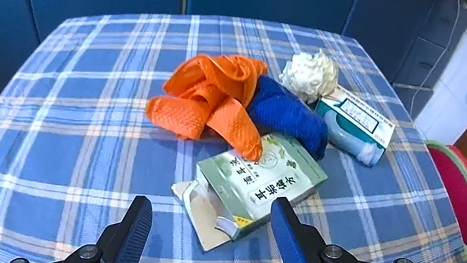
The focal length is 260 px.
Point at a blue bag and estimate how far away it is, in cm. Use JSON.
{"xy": [285, 117], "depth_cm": 18.7}
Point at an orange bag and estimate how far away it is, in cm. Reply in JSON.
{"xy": [211, 96], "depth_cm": 18.2}
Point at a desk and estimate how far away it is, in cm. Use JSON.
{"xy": [54, 142], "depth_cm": 20.2}
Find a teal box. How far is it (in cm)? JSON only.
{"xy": [356, 117], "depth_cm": 23.6}
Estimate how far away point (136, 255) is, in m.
0.090
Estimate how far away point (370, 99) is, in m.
0.293
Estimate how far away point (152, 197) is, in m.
0.181
